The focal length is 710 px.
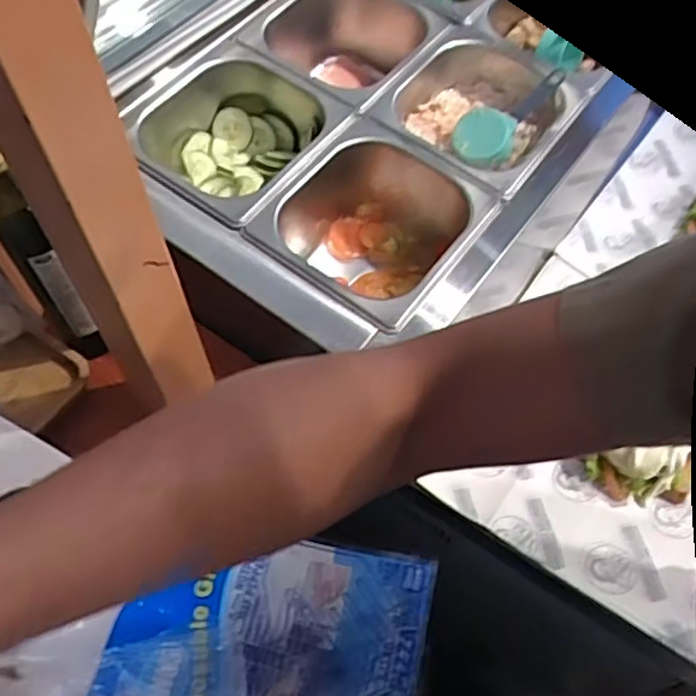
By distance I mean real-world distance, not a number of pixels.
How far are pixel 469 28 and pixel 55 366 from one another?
0.532 metres

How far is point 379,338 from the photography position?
56.2 cm

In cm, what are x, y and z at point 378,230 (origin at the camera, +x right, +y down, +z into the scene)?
(3.1, -11.8, 71.5)

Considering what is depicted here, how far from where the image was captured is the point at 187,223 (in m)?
0.589

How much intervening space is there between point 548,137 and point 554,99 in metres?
0.064

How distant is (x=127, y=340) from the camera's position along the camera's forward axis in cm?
49.4

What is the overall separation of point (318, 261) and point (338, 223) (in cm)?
4.4

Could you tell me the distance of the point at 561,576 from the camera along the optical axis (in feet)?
1.956

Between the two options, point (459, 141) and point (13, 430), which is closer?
point (13, 430)

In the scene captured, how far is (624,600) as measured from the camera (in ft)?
1.908

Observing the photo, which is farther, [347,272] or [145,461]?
[347,272]

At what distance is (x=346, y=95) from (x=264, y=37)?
10.4cm

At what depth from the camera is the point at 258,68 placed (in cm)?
71.3

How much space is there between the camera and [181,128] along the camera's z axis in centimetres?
69.9

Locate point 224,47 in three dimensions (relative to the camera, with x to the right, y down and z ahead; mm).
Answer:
(-122, -296, 700)

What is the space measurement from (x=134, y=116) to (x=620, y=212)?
0.543 metres

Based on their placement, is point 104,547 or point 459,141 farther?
point 459,141

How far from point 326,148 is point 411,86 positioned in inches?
4.99

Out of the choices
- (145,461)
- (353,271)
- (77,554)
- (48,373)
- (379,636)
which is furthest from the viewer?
(353,271)

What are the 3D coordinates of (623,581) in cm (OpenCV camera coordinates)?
(22.9, 19.4, 59.1)

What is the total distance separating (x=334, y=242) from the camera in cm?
70.1

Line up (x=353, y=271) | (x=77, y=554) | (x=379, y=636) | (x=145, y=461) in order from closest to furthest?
(x=77, y=554), (x=145, y=461), (x=379, y=636), (x=353, y=271)

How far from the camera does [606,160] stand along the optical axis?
0.846m
